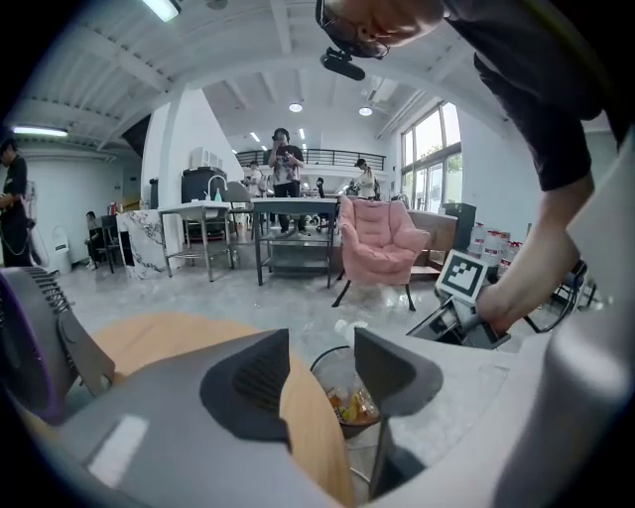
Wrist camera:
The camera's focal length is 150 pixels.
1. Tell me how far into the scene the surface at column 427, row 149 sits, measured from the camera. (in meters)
about 3.90 metres
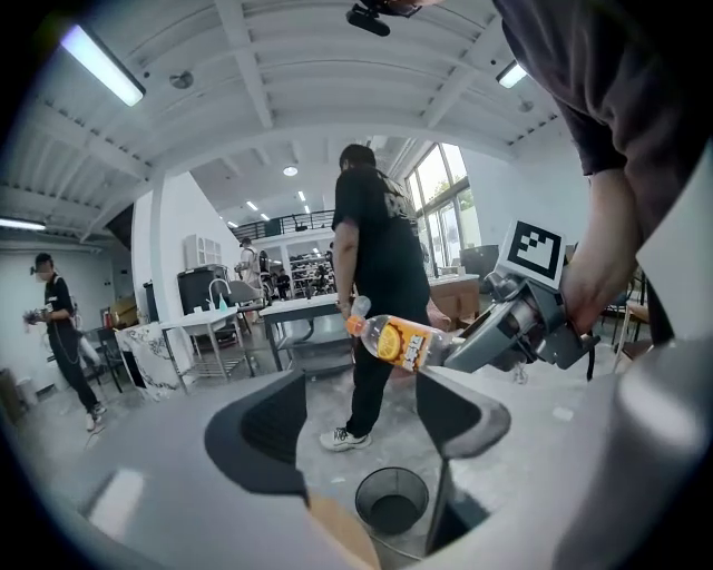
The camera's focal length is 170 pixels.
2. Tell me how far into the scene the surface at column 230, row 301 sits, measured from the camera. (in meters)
about 1.58 metres
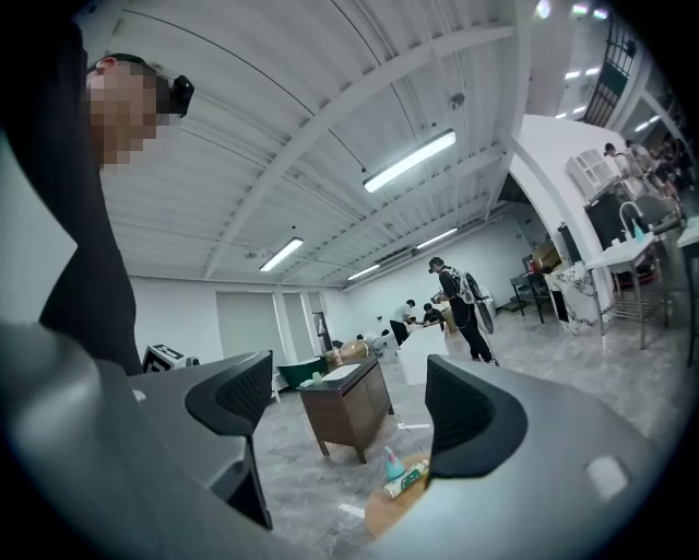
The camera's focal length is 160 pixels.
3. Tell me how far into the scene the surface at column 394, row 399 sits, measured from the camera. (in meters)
about 1.86 metres
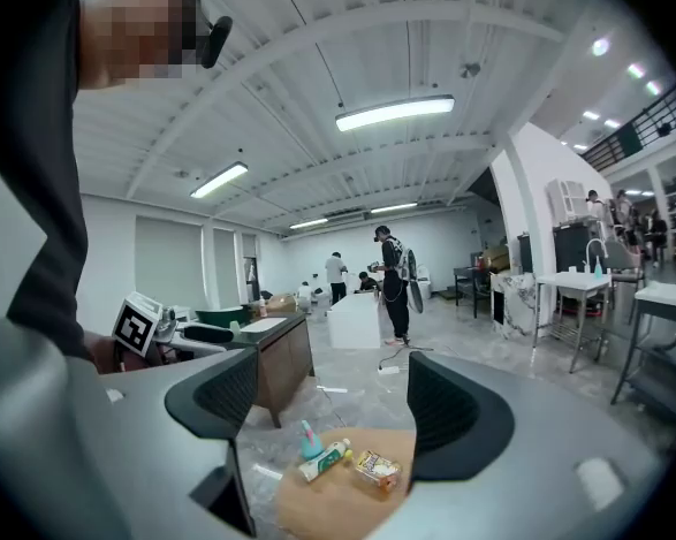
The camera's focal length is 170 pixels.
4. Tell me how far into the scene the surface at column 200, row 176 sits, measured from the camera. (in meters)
about 2.13 metres
